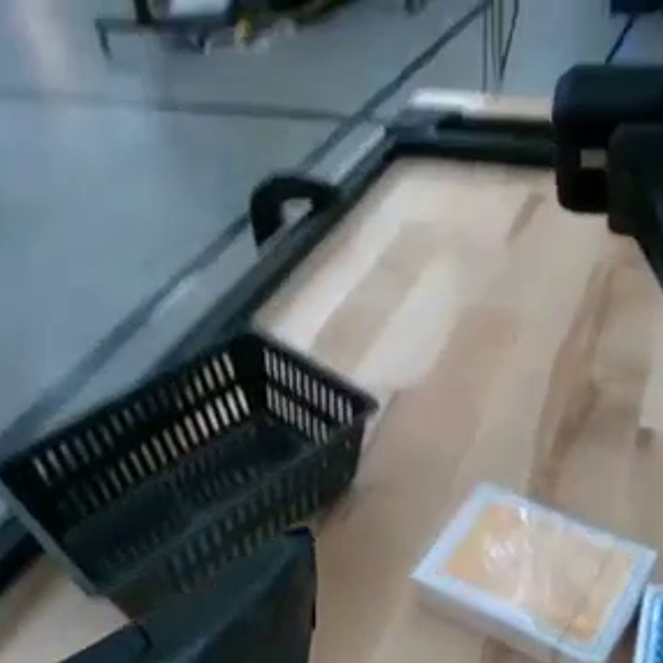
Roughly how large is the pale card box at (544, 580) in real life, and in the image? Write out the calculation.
Actual span ~ 9.4 cm
Opposite edges: (441, 529), (630, 623)
Apparent span = sqrt((630 - 441)**2 + (623 - 529)**2) = 211 px
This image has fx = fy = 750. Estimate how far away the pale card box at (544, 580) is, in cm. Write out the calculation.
Depth = focal length * actual span / apparent span = 750 * 9.4 / 211 = 33.4 cm
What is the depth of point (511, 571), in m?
0.332
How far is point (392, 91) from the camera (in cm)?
334.1
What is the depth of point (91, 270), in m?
2.343
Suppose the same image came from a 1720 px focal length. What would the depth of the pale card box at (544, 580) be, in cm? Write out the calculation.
Depth = focal length * actual span / apparent span = 1720 * 9.4 / 211 = 76.6 cm
